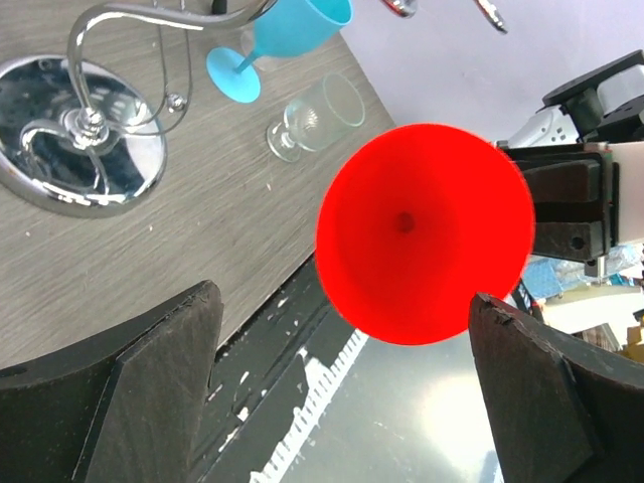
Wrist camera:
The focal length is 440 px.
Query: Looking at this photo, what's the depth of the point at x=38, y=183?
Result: Around 35.0 centimetres.
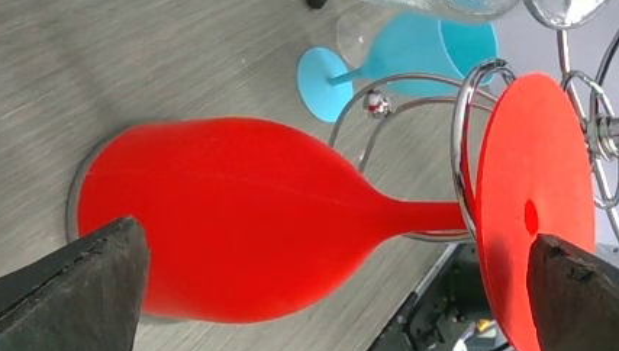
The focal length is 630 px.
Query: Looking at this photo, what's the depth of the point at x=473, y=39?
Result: Around 52.4 centimetres.
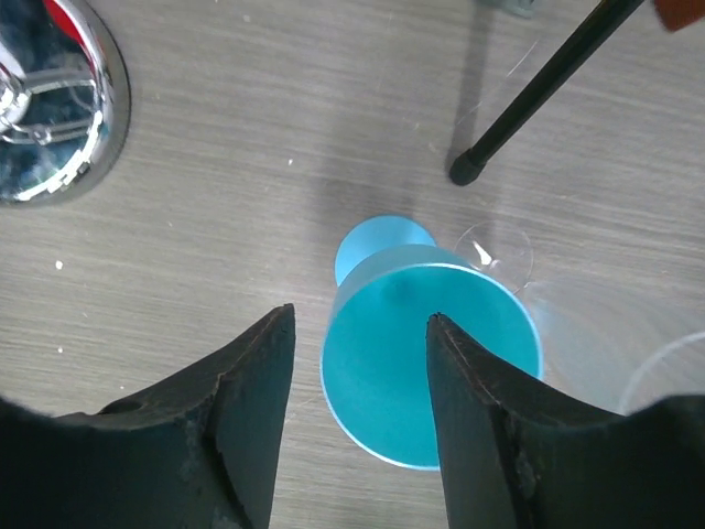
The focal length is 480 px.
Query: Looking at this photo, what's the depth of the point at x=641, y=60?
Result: Around 31.3 centimetres.
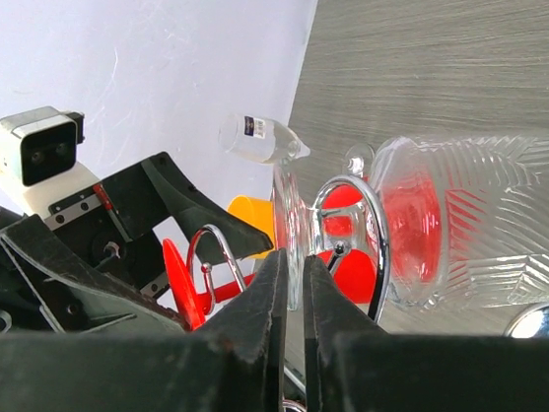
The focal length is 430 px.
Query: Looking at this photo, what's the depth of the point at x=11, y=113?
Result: Around 64.8 centimetres.
